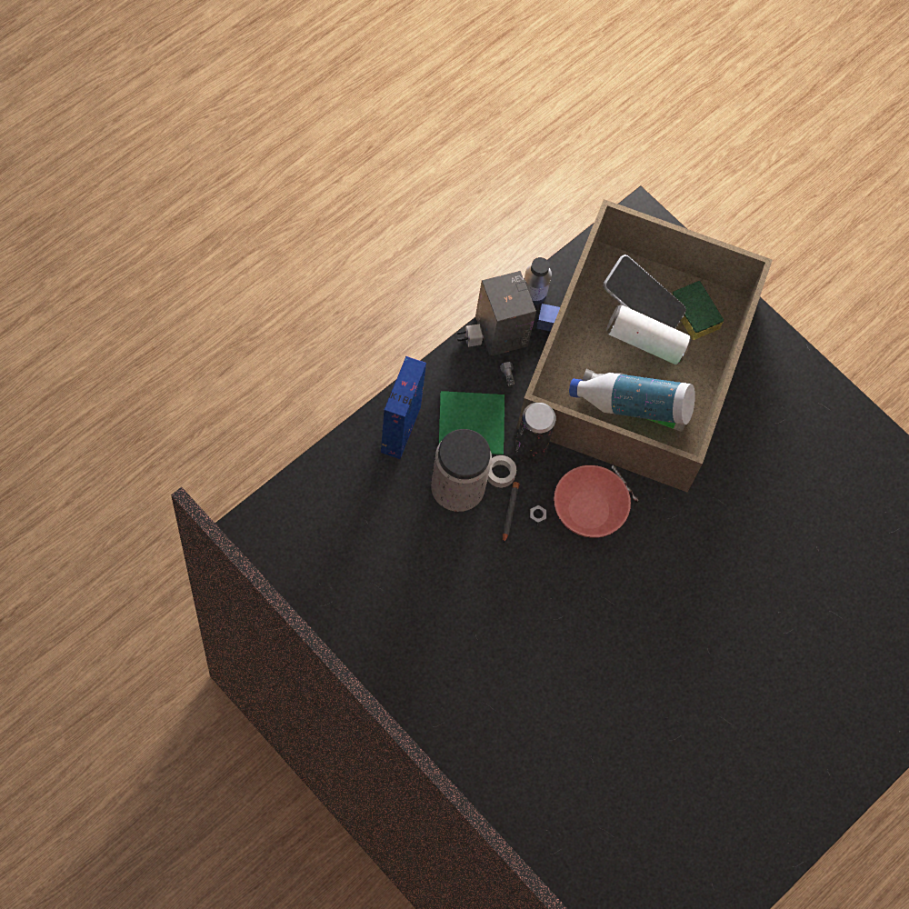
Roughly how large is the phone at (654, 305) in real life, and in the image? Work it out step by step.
Real span ≈ 14.8 cm
Edges: (613, 270), (677, 325)
Apparent span = sqrt((677 - 613)^2 + (325 - 270)^2) = 84 px
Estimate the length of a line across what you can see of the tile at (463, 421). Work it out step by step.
Real span ≈ 10.5 cm
Edges: (440, 421), (503, 423)
Apparent span = sqrt((503 - 440)^2 + (423 - 421)^2) = 63 px
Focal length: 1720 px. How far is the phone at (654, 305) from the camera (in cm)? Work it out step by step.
Depth = focal length * real span / apparent span = 1720 * 14.8 / 84 = 303.0 cm
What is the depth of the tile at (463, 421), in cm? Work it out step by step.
Depth = focal length * real span / apparent span = 1720 * 10.5 / 63 = 286.7 cm
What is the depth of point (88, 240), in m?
3.81
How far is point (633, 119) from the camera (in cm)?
403.5
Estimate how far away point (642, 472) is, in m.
2.81
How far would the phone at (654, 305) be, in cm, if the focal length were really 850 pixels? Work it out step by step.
Depth = focal length * real span / apparent span = 850 * 14.8 / 84 = 149.8 cm
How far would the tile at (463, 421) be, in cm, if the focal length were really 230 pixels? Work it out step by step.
Depth = focal length * real span / apparent span = 230 * 10.5 / 63 = 38.3 cm
